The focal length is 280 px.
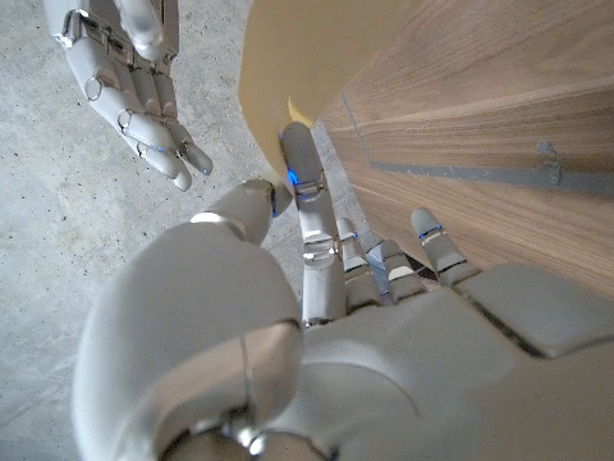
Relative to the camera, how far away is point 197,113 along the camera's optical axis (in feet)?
2.526

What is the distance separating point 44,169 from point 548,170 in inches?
39.38

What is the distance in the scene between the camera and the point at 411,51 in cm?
36.2

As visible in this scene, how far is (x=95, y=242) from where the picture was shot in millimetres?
784

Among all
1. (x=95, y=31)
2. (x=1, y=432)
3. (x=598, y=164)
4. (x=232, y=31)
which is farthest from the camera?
(x=1, y=432)

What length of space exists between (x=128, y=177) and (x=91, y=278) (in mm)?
284

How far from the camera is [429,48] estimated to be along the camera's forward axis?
0.333 m

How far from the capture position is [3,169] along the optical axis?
27.92 inches

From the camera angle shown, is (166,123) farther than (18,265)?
No

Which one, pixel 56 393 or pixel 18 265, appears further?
pixel 56 393

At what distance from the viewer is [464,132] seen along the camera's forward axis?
1.144ft

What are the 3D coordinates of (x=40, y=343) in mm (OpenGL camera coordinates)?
(-751, -294, -810)

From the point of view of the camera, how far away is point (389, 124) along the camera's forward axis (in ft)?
1.646

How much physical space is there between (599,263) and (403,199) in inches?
13.74

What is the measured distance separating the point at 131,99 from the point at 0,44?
0.804 meters

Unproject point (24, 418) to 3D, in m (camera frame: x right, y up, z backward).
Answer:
(-0.832, -0.509, -0.845)

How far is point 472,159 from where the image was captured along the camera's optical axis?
0.358 meters

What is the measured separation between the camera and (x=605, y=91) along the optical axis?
0.204 meters

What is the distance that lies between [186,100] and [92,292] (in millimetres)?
556

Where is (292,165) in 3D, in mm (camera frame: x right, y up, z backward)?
(-6, 26, -125)

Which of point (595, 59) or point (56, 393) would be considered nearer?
point (595, 59)

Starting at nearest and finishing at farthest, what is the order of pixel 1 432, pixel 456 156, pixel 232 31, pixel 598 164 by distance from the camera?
pixel 598 164, pixel 456 156, pixel 232 31, pixel 1 432

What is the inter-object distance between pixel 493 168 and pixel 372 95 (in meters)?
0.248
